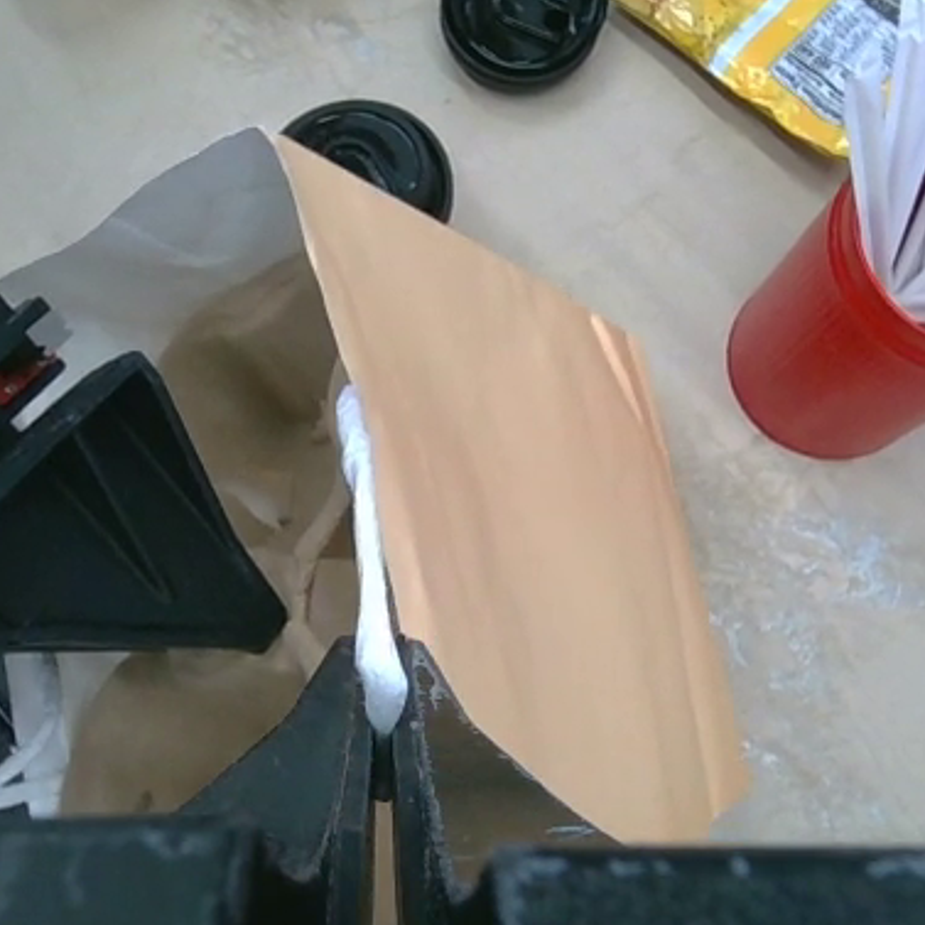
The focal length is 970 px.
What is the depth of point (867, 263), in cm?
35.9
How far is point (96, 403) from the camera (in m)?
0.20
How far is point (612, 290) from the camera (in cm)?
51.8
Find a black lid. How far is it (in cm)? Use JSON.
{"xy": [526, 1], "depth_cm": 52.3}
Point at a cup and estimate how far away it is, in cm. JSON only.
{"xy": [835, 374], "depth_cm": 41.5}
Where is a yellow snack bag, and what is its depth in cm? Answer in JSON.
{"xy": [776, 13], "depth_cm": 51.3}
